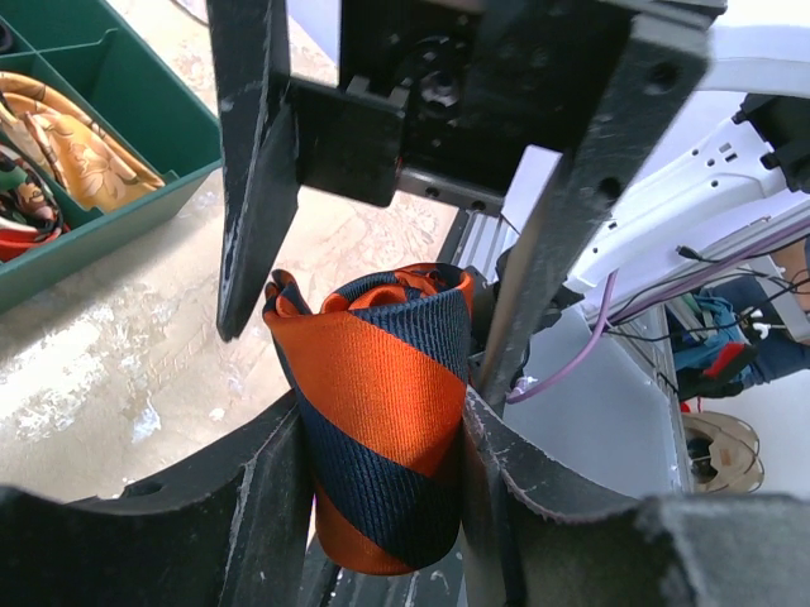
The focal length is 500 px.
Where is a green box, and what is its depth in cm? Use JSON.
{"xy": [77, 47], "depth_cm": 32.8}
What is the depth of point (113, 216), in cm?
26.9
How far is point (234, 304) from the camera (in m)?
0.16
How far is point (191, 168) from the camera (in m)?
0.38
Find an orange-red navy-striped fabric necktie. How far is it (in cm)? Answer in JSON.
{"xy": [375, 366], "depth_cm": 10.2}
